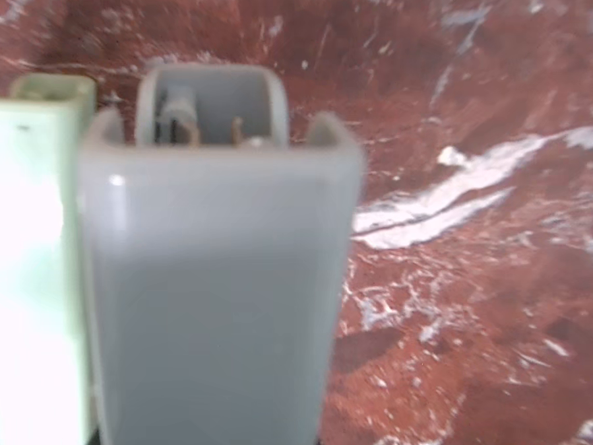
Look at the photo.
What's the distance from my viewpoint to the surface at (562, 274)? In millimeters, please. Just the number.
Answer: 178
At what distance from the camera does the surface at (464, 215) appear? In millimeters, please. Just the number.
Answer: 162
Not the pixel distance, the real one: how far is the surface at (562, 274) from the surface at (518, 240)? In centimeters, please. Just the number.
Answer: 2.1
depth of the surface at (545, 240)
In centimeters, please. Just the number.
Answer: 17.1
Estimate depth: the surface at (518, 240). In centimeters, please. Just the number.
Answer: 16.9
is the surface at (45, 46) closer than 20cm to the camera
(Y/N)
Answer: Y
